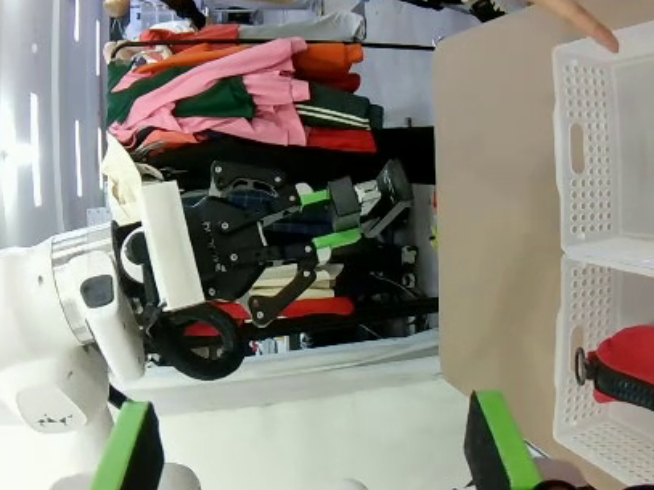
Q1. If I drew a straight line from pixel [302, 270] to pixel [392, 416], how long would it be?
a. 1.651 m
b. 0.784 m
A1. a. 1.651 m

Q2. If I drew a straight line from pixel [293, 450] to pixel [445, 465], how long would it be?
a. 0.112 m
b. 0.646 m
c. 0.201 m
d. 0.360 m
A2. b. 0.646 m

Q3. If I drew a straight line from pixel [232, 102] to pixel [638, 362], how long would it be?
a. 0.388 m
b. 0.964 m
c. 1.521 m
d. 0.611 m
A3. c. 1.521 m

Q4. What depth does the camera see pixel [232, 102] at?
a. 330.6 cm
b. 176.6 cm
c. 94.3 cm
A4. b. 176.6 cm

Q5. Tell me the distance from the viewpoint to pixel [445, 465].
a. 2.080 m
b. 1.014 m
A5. a. 2.080 m

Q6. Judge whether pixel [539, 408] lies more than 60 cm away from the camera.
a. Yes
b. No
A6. a. Yes

